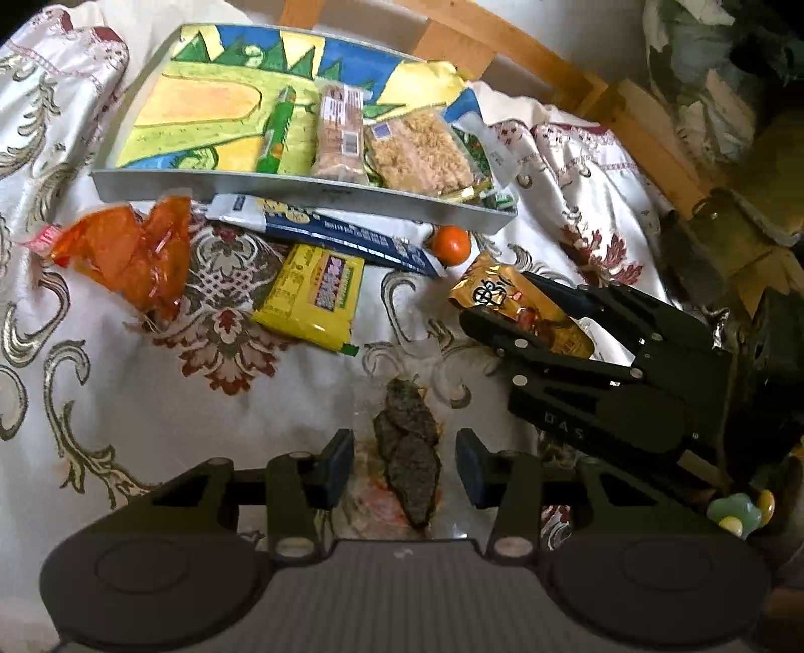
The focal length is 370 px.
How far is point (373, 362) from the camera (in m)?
0.22
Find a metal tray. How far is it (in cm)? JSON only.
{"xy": [282, 185], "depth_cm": 23.1}
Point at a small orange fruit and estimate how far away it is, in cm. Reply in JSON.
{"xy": [451, 244], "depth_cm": 28.6}
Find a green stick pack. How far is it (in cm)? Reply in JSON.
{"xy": [274, 131], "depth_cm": 25.2}
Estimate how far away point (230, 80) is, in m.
0.27
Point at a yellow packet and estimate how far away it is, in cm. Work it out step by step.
Pixel: (312, 294)
Edges: (275, 281), (356, 308)
Size in pixels = √((356 - 275)² + (308 - 281)²) = 85 px
True size ≈ 5.0 cm
Distance = focal length × true size / size in pixels = 370 × 5.0 / 85 = 21.8 cm
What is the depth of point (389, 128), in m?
0.29
